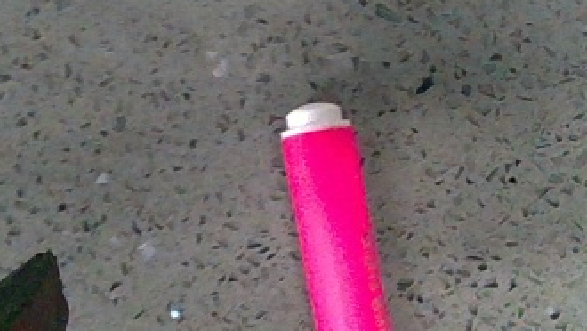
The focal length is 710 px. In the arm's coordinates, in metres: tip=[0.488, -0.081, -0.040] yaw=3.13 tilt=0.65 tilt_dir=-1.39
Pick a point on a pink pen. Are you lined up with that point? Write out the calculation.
Pink pen: at (321, 141)
Where the gripper would land if lowered straight down: (352, 253)
Gap right in the image ≈ -0.007 m
Gap up in the image ≈ 0.023 m
Image right, in the arm's axes = (cos(yaw), sin(yaw)) = (cos(3.13), sin(3.13)) = (-1.000, 0.012)
Image up, in the arm's axes = (-sin(yaw), cos(yaw)) = (-0.012, -1.000)
Move = gap right × image right + gap up × image up = -0.007 × (-1.000, 0.012) + 0.023 × (-0.012, -1.000) = (0.007, -0.023) m
Goal = tip + move = (0.488, -0.081) + (0.007, -0.023) = (0.495, -0.104) m
Length of the move = √(0.007² + (-0.023)²) = 0.024 m
Lined up (within 0.02 m)? 0.024 ≥ 0.02, so no
